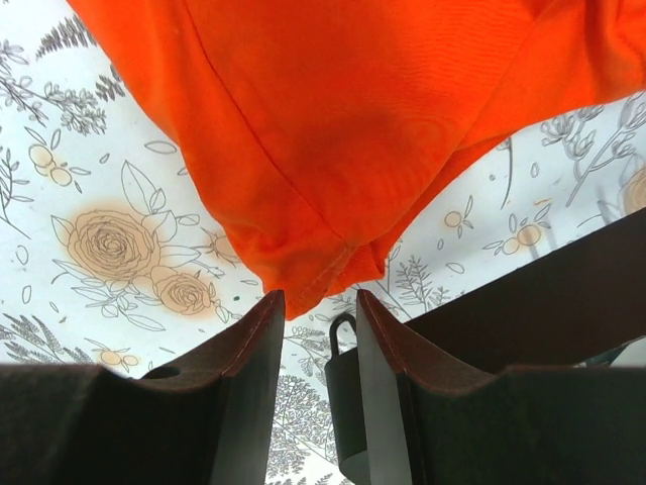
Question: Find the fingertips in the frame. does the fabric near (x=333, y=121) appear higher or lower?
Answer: Higher.

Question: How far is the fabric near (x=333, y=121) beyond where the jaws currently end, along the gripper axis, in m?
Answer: 0.053 meters.

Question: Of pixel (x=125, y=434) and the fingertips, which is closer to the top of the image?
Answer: The fingertips.

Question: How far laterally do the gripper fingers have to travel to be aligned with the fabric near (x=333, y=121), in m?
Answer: 0.005 meters right.

